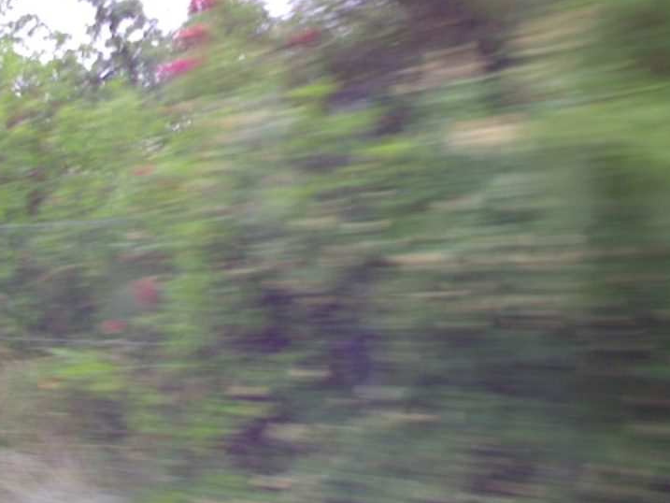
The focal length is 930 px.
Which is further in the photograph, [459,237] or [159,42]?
[159,42]

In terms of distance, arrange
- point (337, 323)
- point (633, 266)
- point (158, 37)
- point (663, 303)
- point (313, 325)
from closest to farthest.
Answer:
point (663, 303) < point (633, 266) < point (313, 325) < point (337, 323) < point (158, 37)

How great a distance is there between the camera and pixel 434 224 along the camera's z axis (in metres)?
2.92

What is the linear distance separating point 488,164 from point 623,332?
1.95 feet

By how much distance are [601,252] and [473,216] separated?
0.45m

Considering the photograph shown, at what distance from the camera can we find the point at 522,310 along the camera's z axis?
232 centimetres

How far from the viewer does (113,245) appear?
194 inches

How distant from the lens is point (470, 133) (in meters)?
2.70

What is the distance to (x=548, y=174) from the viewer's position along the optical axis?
8.24 ft

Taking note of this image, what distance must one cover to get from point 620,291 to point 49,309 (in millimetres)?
4068

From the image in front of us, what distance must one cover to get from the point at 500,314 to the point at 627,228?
0.35 metres

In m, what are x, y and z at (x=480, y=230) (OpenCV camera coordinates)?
(0.40, -0.06, 2.71)

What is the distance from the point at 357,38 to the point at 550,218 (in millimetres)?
1716

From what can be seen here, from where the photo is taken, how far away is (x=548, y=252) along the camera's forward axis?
7.64ft

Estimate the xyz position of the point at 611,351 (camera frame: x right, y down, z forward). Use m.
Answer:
(0.63, 0.22, 2.27)

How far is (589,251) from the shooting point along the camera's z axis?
8.42 ft

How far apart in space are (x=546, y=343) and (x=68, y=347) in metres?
3.37

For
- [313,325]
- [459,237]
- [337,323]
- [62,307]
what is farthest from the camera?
[62,307]

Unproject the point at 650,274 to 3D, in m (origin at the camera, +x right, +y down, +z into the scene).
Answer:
(0.76, 0.05, 2.40)

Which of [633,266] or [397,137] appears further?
[397,137]

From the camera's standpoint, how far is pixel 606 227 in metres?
2.53

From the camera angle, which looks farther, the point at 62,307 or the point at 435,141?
the point at 62,307

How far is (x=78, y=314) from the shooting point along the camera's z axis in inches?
237
